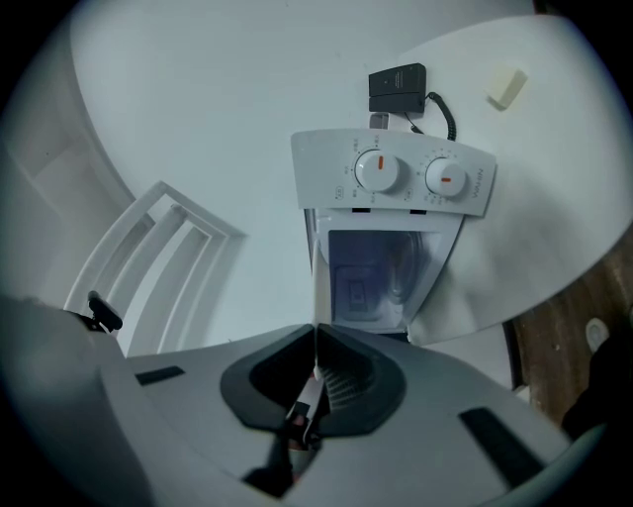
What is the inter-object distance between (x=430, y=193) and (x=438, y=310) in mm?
249

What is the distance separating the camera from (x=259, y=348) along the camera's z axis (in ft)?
0.215

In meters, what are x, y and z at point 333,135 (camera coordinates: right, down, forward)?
(0.016, -0.106, 0.115)

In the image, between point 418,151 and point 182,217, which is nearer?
point 418,151

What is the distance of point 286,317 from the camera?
0.624 metres

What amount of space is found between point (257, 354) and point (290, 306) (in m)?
0.636

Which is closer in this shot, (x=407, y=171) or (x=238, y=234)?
(x=407, y=171)

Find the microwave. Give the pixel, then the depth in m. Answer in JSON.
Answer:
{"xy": [396, 173], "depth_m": 0.113}

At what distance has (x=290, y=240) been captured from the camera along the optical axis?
921mm

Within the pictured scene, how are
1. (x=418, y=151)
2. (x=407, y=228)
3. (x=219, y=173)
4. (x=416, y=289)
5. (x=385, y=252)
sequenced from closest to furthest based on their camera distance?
(x=418, y=151) → (x=407, y=228) → (x=416, y=289) → (x=385, y=252) → (x=219, y=173)

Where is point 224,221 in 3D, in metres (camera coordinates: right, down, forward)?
(-0.616, -0.201, 0.891)

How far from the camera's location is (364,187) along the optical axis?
0.417ft

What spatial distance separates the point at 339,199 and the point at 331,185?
1.7 centimetres

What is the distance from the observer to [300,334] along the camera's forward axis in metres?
0.089

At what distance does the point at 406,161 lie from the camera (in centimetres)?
11.8

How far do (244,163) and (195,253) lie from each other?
0.827 m

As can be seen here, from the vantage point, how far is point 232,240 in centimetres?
99.6

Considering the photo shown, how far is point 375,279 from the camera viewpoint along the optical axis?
0.509 metres
